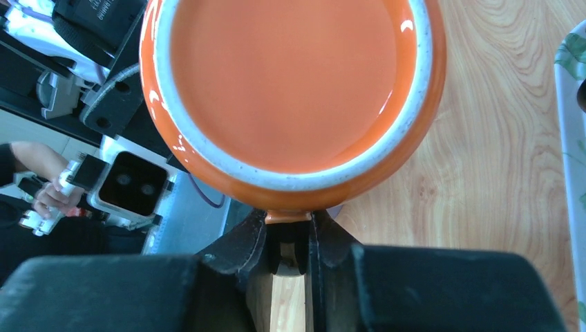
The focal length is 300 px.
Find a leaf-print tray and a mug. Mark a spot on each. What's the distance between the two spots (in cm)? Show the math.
Leaf-print tray: pixel (570, 55), depth ≈ 24.6 cm
Mug: pixel (294, 86), depth ≈ 10.7 cm
Gap in the image plane ≈ 24.1 cm
Depth gap = 24.6 - 10.7 = 13.9 cm
Total distance = √(gap in the image plane² + depth gap²) = √(24.1² + 13.9²) = 27.8 cm
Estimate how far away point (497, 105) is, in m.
0.28
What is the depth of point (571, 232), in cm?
19.4
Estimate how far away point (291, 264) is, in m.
0.12
